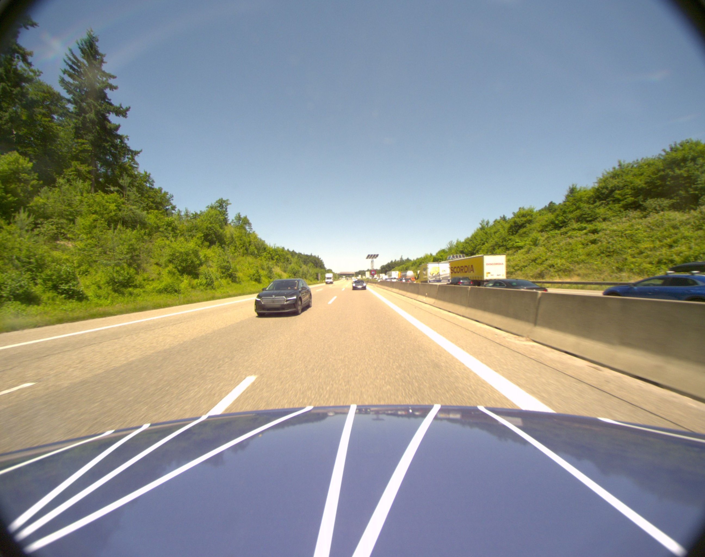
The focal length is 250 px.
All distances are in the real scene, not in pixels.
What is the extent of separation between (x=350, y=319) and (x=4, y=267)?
696 inches

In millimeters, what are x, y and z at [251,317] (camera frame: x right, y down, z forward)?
(-4554, 1634, 11059)

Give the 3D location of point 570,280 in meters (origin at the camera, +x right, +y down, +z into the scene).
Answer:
(23.89, -0.05, 27.35)

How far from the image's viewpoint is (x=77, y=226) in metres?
20.7

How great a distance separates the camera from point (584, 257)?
94.3 feet

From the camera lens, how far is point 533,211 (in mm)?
52317

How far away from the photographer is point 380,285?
4046 cm

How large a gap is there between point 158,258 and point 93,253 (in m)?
5.66

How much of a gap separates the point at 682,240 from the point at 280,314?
33472mm

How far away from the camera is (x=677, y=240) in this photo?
21.6 m

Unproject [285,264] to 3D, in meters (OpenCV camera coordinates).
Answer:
(-20.74, -5.06, 75.59)

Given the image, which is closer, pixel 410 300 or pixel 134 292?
pixel 410 300

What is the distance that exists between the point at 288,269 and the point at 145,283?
55.7m

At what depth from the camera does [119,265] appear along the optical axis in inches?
710

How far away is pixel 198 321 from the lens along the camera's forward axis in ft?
34.5

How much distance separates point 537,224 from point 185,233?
6101cm

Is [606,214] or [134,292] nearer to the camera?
[134,292]

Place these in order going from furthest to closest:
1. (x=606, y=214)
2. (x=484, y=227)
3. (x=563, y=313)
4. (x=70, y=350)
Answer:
(x=484, y=227)
(x=606, y=214)
(x=70, y=350)
(x=563, y=313)

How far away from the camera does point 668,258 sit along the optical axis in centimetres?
2051

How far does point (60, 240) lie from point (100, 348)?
860 inches

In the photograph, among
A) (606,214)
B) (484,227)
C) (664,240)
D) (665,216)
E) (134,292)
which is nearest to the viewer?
(134,292)

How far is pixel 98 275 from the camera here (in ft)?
56.1

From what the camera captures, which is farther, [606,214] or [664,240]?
[606,214]
